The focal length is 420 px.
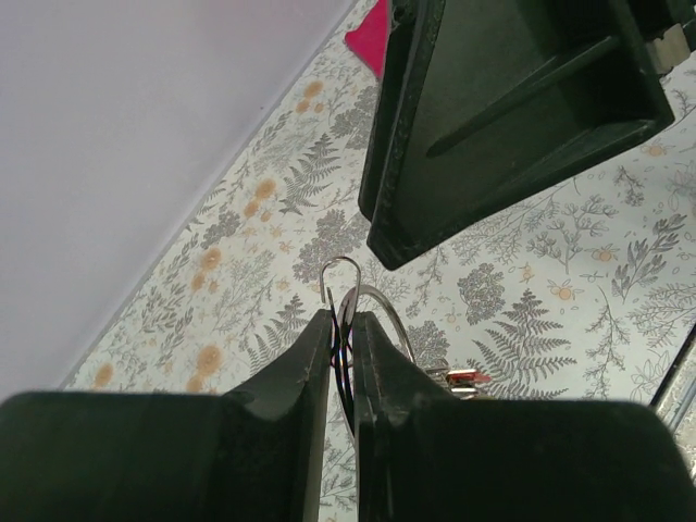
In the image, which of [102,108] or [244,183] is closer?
[102,108]

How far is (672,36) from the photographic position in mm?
101

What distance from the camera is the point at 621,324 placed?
1.347ft

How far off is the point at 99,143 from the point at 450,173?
67.5 centimetres

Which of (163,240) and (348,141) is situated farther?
(163,240)

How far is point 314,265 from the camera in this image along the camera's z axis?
599mm

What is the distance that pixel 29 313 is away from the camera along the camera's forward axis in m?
0.66

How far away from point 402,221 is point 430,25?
5.0 cm

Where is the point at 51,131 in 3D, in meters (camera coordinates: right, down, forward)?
(-0.417, -0.190, 0.582)

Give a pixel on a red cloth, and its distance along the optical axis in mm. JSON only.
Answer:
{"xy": [371, 36], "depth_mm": 736}

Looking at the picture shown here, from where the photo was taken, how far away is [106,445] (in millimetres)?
31

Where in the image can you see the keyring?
(375,296)

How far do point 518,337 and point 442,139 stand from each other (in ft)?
1.25

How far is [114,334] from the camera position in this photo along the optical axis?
2.363 feet

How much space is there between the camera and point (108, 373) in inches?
27.09

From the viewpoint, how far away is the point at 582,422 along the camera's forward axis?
3.2 cm

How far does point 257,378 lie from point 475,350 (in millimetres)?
411

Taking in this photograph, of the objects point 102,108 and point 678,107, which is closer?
point 678,107

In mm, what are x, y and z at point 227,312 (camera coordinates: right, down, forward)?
(-184, 68, 632)
